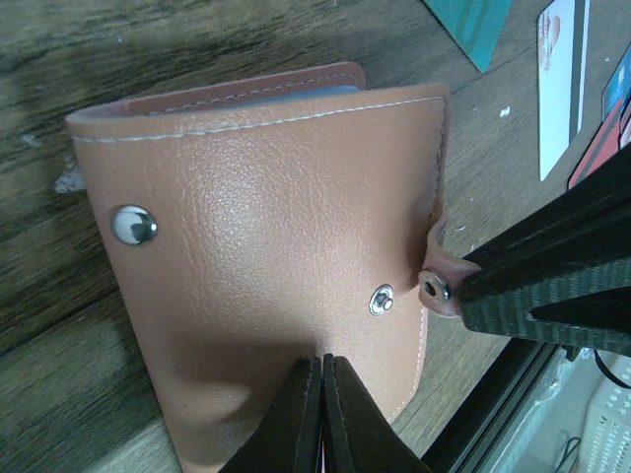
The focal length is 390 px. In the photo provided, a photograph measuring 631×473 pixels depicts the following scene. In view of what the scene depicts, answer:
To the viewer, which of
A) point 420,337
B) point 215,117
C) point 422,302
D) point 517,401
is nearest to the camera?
point 215,117

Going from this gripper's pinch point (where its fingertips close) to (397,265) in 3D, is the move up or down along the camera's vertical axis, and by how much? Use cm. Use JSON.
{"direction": "up", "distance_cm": 2.8}

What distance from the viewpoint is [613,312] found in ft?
0.290

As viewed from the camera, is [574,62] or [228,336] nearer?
[228,336]

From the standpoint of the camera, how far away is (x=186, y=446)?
86mm

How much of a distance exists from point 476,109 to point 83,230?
13.5 centimetres

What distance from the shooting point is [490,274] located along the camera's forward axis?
8.7 cm

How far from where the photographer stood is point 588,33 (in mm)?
195

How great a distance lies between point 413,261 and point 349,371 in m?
0.039

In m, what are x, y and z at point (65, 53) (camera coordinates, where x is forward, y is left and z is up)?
(0.059, 0.039, 0.029)

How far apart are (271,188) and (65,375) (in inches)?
2.08

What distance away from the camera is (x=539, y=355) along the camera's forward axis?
31.0cm

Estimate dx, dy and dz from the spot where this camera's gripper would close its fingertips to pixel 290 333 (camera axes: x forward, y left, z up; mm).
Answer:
(-11, 7, 14)

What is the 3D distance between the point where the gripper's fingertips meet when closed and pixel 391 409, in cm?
4.7

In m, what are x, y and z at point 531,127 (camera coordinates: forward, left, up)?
(0.182, -0.101, 0.053)

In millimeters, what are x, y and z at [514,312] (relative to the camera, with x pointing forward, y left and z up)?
(86, -44, -16)

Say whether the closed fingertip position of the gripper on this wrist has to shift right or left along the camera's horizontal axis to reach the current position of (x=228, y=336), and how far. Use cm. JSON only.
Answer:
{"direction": "left", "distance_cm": 1.8}

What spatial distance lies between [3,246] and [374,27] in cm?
9.4

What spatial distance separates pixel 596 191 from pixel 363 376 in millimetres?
73

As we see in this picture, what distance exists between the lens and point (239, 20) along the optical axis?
7.6cm

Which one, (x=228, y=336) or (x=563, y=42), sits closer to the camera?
(x=228, y=336)

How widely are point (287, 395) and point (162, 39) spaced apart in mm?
68

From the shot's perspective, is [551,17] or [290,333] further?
[551,17]

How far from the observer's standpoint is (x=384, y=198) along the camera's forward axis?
89mm

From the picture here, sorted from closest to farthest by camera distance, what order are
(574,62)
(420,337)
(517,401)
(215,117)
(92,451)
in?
(215,117) < (92,451) < (420,337) < (574,62) < (517,401)

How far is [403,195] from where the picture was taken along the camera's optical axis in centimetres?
9.4

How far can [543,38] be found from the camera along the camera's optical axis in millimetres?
164
